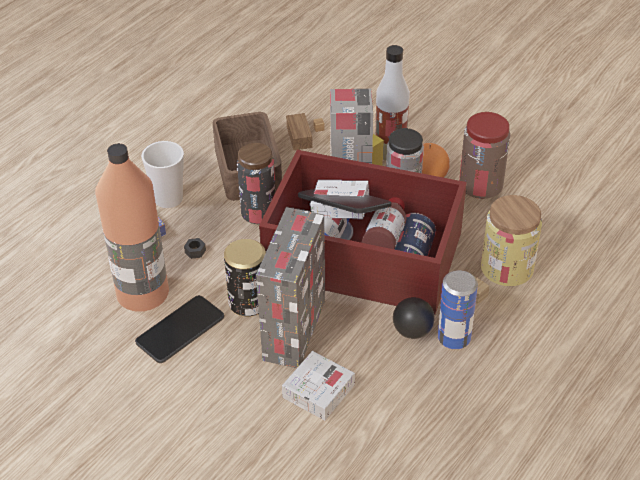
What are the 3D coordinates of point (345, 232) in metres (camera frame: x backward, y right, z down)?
(-1.977, 0.045, -0.013)

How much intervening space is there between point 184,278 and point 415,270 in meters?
0.400

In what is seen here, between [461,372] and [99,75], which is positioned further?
[99,75]

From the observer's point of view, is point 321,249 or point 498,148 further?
point 498,148

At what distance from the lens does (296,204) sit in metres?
2.003

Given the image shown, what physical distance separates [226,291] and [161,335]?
142 millimetres

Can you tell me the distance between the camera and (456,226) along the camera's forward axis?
1.892m

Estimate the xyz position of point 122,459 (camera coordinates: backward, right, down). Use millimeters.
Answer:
(-1661, -290, 322)

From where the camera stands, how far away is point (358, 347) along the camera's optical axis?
5.929 ft

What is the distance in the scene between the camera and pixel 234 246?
5.904ft

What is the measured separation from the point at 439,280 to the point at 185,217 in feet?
1.622

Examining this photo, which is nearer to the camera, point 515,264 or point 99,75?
point 515,264

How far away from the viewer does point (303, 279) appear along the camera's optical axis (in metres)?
1.682

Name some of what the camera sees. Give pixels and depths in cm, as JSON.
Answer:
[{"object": "can", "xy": [457, 309], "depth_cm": 173.0}, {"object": "cup", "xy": [165, 172], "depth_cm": 197.1}]

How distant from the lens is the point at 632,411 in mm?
1712

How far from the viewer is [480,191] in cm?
203.2

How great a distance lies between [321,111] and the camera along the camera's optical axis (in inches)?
88.10

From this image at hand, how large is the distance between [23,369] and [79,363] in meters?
0.087
